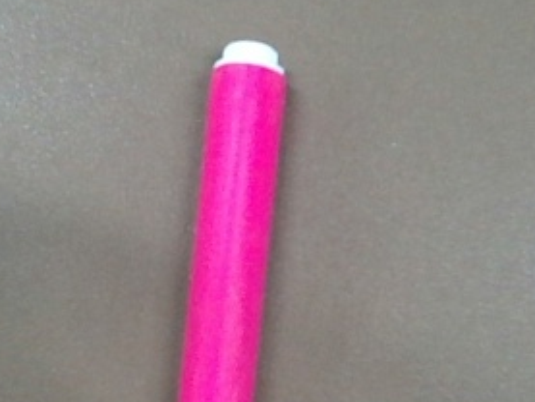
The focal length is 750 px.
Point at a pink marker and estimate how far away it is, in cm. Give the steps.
Pixel: (248, 78)
Endpoints: (181, 365), (256, 373)
Size in pixels = √((256 - 181)² + (373 - 365)²) = 75 px
Actual size ≈ 1.6 cm
Depth = focal length · actual size / size in pixels = 750 · 1.6 / 75 = 16.0 cm
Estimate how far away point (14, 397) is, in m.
0.17
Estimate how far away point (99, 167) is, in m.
0.17
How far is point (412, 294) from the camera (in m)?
0.16
